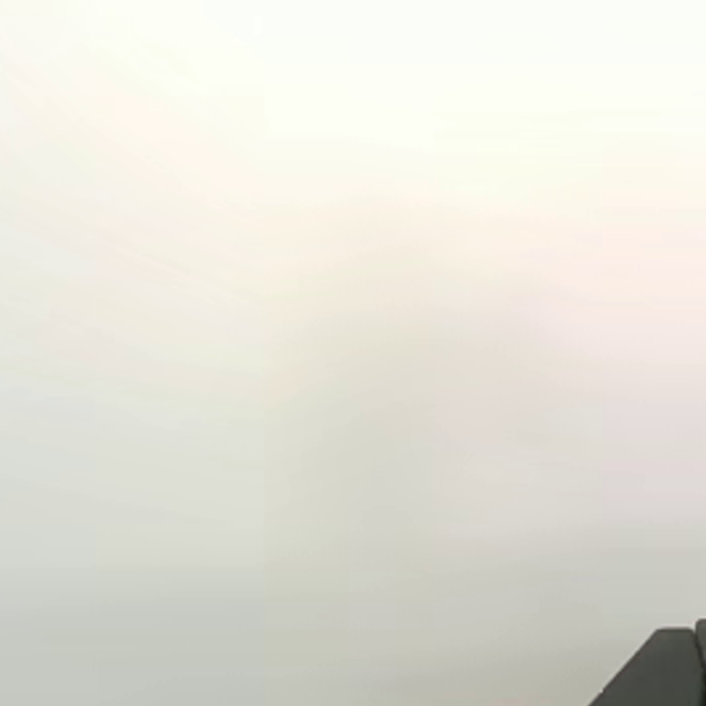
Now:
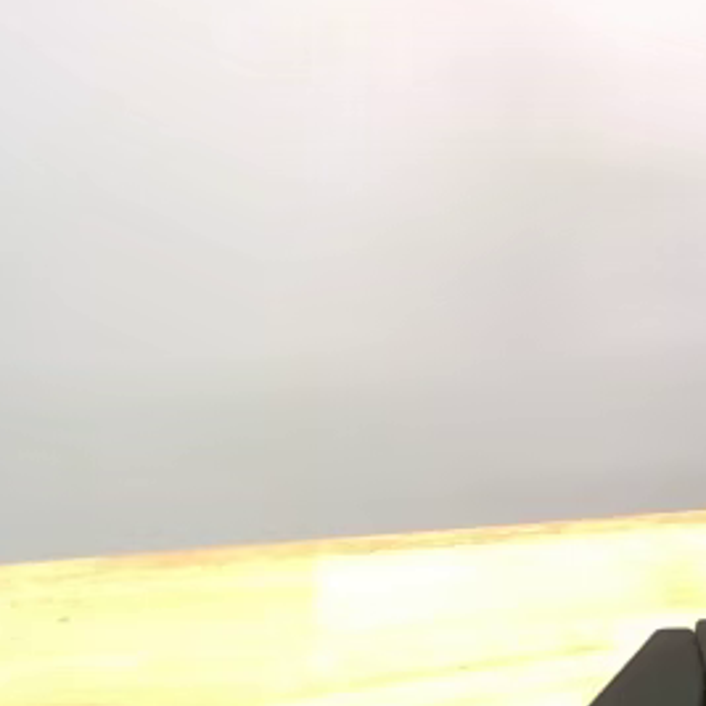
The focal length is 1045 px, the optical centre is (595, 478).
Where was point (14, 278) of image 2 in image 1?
out of view
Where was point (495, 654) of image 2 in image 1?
out of view
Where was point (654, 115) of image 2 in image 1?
[509, 317]
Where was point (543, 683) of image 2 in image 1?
out of view
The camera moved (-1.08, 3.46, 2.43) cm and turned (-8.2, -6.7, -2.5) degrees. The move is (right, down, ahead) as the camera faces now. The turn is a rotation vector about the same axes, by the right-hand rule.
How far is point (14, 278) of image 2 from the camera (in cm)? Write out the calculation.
Match in image 1: out of view, so can't triangulate
Depth ≈ 87.8 cm
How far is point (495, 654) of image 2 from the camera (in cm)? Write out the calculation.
Match in image 1: out of view, so can't triangulate
Depth ≈ 41.2 cm
